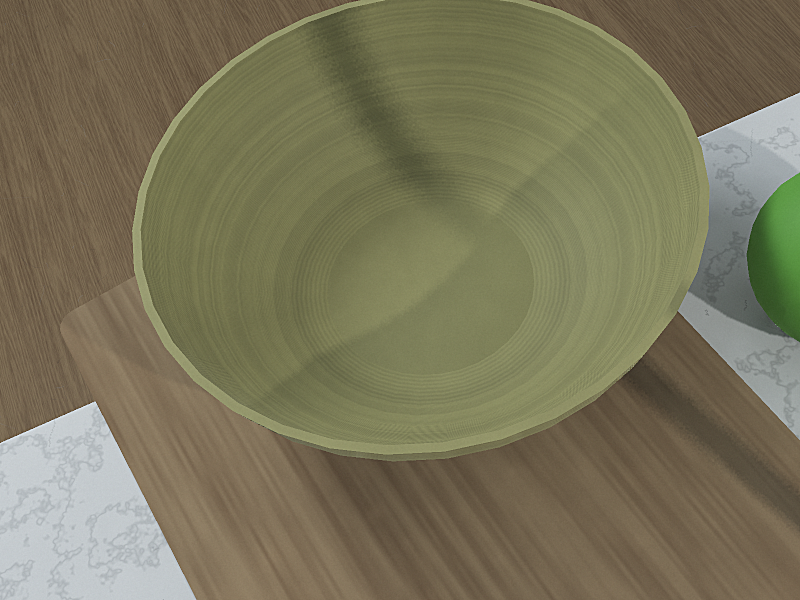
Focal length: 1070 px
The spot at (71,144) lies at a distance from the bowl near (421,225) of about 101.7 cm.
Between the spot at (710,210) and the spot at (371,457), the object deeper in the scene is the spot at (710,210).
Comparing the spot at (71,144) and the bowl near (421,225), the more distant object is the spot at (71,144).
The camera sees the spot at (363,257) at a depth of 42.4 cm.
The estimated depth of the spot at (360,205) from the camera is 43.6 cm.
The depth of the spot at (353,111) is 43.6 cm.
